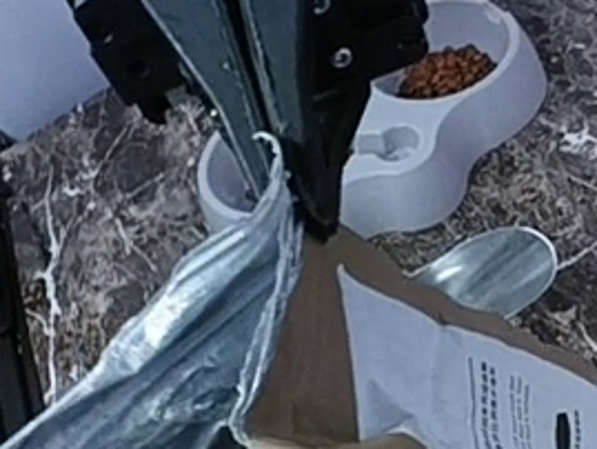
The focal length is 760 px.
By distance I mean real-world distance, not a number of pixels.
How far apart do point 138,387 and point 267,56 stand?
0.082 metres

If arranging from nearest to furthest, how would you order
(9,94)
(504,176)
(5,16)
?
1. (504,176)
2. (5,16)
3. (9,94)

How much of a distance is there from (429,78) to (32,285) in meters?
0.395

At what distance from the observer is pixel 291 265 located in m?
0.161

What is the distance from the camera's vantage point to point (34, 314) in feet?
2.091

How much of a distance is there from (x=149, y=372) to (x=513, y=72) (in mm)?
471

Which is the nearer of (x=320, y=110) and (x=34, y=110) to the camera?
(x=320, y=110)

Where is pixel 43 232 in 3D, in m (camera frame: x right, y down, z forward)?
(-0.243, 0.011, 0.701)

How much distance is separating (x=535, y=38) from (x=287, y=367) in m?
0.558

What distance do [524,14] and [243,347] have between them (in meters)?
0.583

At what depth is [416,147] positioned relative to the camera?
0.554 metres

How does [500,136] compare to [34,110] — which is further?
[34,110]

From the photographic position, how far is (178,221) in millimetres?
647

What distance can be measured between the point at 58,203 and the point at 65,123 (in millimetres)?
123

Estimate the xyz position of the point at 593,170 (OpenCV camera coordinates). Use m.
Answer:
(0.216, -0.037, 0.529)

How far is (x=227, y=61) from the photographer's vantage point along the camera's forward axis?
180mm

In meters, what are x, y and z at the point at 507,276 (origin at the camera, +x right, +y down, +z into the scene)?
(0.124, 0.033, 0.444)

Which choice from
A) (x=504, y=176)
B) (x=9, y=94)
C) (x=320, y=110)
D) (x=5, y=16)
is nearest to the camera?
(x=320, y=110)

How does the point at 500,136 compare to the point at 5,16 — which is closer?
the point at 500,136

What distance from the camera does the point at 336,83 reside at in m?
0.215

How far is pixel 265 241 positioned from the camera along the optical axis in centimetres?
15.6

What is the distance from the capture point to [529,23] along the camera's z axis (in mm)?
644

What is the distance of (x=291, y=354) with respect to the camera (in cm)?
15.0
